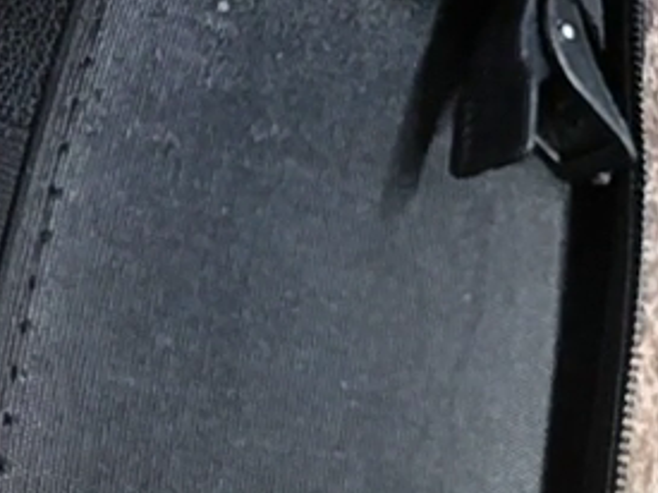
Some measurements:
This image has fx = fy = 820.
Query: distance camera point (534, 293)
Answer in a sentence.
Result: Relative to the camera, point (534, 293) sits at a depth of 11.7 cm.
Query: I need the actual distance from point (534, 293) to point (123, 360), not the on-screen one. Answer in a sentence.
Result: In the real scene, point (534, 293) and point (123, 360) are separated by 6.0 cm, point to point.
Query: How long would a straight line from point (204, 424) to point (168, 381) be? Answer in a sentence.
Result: The Euclidean distance from point (204, 424) to point (168, 381) measures 0.6 cm.
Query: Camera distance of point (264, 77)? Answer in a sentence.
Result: Seen from the camera, point (264, 77) lies at a depth of 10.1 cm.
